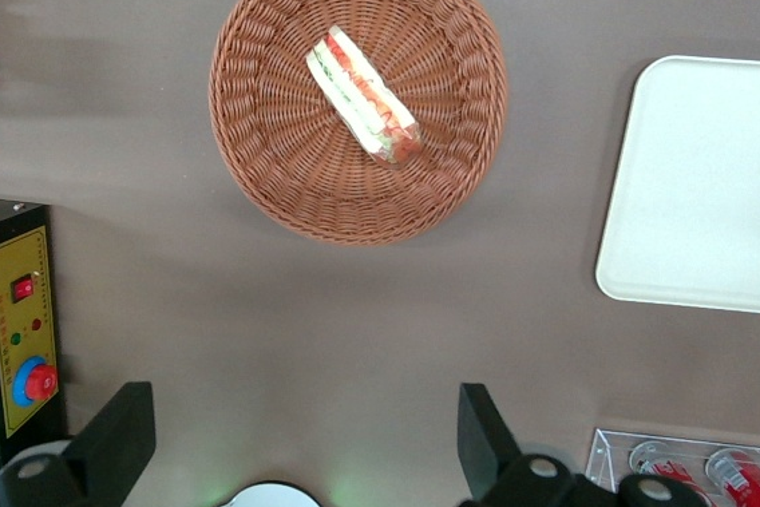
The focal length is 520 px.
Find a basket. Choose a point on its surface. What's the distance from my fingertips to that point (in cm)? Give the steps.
Where the fingertips would meet: at (310, 391), depth: about 16.3 cm
Basket: at (293, 157), depth: about 57.5 cm
Forward = object depth - fingertip depth = 57.5 - 16.3 = 41.2 cm
Right of the fingertips: about -4.9 cm
Down from the fingertips: about -12.7 cm
Distance = sqrt(forward^2 + right^2 + down^2) = sqrt(41.2^2 + (-4.9)^2 + (-12.7)^2) = 43.4 cm
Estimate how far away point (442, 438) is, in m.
0.668
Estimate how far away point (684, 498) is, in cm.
9.3
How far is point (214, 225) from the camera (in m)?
0.615
